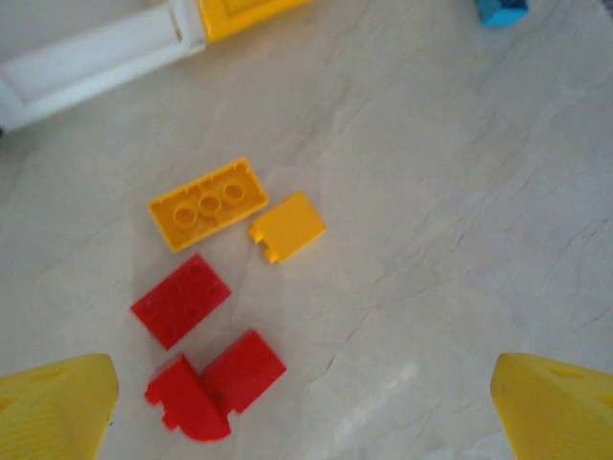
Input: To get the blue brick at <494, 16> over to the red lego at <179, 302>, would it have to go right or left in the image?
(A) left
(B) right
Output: A
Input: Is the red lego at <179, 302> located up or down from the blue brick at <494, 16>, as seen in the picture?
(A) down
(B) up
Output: A
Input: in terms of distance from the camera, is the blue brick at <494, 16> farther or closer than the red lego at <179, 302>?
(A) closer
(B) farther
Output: B
